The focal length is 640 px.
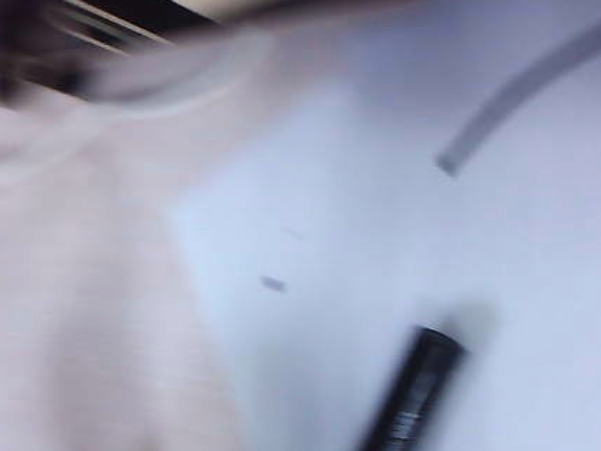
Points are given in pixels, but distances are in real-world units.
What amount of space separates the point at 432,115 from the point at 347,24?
0.181ft

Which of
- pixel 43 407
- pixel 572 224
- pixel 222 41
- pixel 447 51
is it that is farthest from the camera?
pixel 43 407

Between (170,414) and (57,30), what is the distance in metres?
0.165

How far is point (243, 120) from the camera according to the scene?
0.279m

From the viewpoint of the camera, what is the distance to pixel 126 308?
30.7cm

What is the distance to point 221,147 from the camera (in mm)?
285

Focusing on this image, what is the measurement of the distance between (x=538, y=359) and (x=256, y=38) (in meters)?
0.174

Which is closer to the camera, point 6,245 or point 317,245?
point 317,245

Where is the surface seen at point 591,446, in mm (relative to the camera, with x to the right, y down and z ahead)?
(86, 65, 188)

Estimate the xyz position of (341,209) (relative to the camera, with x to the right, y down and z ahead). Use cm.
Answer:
(1.6, -0.6, 24.6)

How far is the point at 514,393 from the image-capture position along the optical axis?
0.202m

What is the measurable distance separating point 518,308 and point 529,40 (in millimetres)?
88

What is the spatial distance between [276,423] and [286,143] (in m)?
0.112

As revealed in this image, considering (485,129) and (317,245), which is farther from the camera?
(317,245)

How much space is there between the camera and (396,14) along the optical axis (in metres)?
0.243

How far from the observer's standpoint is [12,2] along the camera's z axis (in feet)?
0.743

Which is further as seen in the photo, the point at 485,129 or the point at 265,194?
the point at 265,194

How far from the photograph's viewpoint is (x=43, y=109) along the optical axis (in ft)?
1.195

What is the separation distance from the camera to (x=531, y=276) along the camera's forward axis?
0.203 metres

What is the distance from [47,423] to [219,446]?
4.56 inches

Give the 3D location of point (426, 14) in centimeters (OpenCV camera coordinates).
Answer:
(4.6, -7.7, 23.6)

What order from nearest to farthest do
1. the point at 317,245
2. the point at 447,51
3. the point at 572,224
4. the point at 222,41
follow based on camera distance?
1. the point at 572,224
2. the point at 447,51
3. the point at 317,245
4. the point at 222,41

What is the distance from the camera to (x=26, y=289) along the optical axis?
35.3 cm
